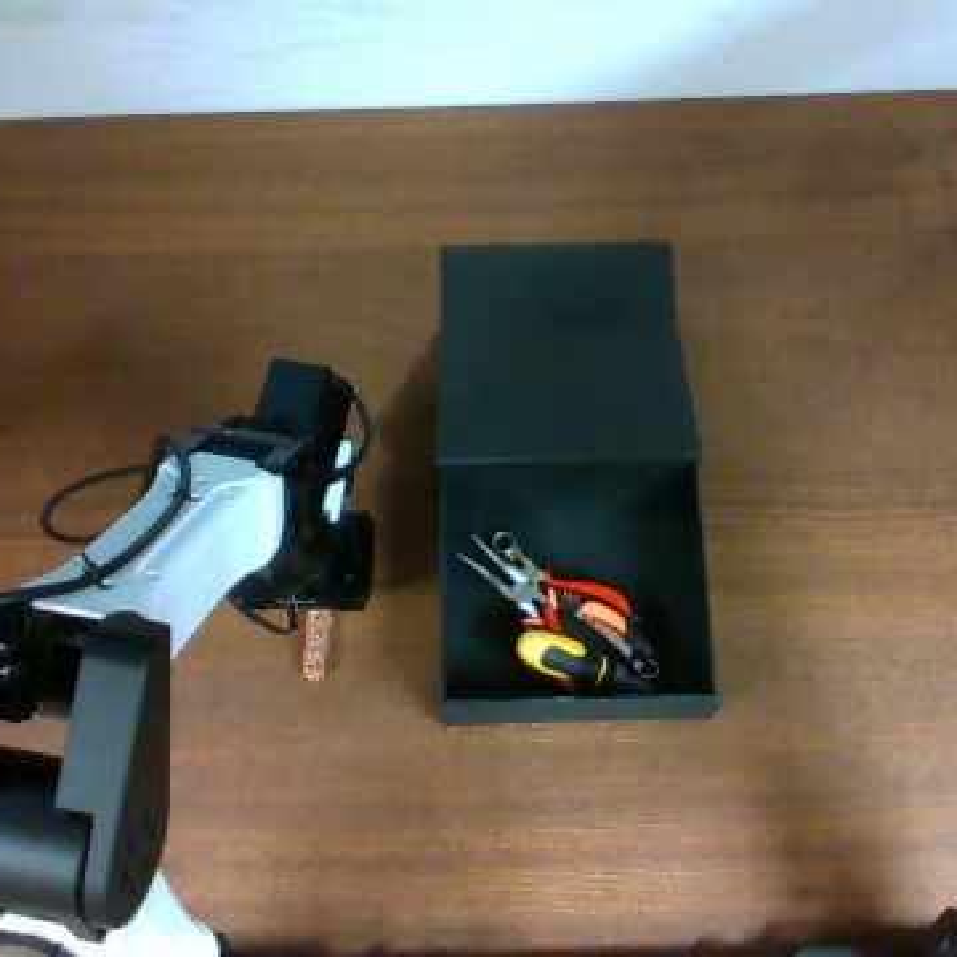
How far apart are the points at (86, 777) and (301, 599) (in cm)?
37.0
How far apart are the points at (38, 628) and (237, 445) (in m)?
0.196
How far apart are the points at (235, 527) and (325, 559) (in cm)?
20.4
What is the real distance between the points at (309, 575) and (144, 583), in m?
0.286
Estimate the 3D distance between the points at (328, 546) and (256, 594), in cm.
7.0
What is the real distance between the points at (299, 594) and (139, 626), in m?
0.350
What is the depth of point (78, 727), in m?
0.466
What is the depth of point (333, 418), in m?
0.776
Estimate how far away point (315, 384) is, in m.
0.752
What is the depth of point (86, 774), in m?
0.465
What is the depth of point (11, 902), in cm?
47.3
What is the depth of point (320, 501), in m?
0.719
